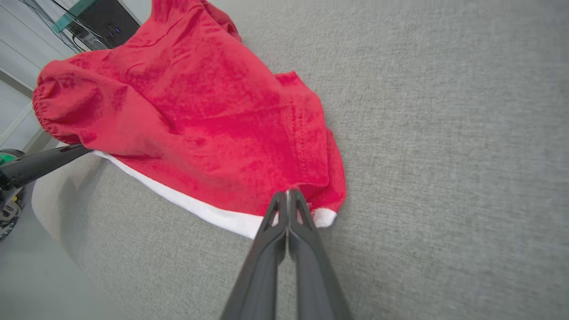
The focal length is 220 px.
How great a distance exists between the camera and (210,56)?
6.18 inches

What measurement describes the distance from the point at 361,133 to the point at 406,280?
7.5 cm

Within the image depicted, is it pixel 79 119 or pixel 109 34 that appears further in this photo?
pixel 109 34

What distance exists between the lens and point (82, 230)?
0.733ft

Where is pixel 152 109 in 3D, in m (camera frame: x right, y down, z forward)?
(-0.108, -0.056, 0.178)

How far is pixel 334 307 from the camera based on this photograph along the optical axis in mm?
51

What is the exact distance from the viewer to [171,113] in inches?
6.95

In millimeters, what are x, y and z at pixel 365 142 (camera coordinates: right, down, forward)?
(44, -19, 118)

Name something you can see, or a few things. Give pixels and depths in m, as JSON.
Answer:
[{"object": "dark box", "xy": [104, 22], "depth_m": 1.283}, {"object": "grey fabric tabletop", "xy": [445, 134], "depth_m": 0.102}, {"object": "red garment", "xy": [200, 125], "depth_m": 0.165}]

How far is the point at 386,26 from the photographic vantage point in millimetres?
154

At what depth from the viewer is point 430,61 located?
0.405ft

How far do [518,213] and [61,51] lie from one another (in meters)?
2.761

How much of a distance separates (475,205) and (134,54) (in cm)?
26.3

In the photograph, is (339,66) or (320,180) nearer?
(320,180)

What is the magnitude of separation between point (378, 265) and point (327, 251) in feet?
0.075

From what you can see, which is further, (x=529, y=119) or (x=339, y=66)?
(x=339, y=66)

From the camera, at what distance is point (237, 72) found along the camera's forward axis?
0.147 metres

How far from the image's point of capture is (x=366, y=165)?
112 mm
